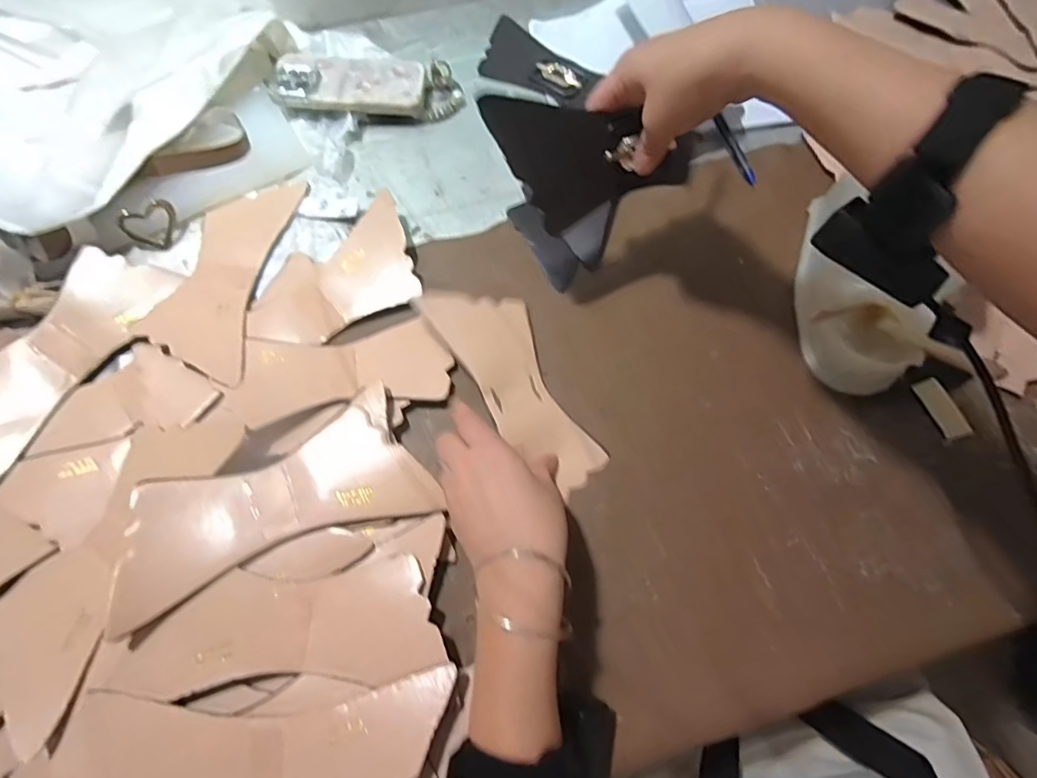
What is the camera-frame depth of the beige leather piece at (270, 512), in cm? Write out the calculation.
Opposite edges: (108, 612), (437, 484)
True size parallel to the image plane ≈ 26.2 cm
Size in the image = √((437 − 108)² + (612 − 484)²) = 353 px
Focal length ≈ 540 px
Distance from the camera = focal length × true size / size in the image = 540 × 26.2 / 353 = 40.1 cm
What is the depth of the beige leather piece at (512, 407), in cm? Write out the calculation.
Opposite edges: (433, 292), (568, 497)
True size parallel to the image plane ≈ 20.7 cm
Size in the image = √((568 − 433)² + (497 − 292)²) = 245 px
Distance from the camera = focal length × true size / size in the image = 540 × 20.7 / 245 = 45.6 cm
